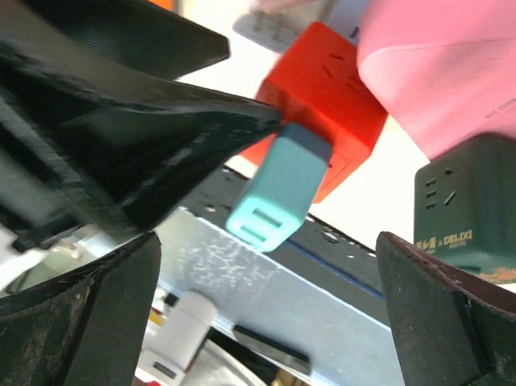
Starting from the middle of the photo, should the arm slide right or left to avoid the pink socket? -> left
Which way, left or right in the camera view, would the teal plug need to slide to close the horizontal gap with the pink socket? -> right
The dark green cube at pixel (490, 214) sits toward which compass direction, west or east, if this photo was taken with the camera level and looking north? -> east
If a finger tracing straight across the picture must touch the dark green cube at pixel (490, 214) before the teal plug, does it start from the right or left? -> right
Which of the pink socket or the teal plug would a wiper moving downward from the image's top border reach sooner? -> the pink socket
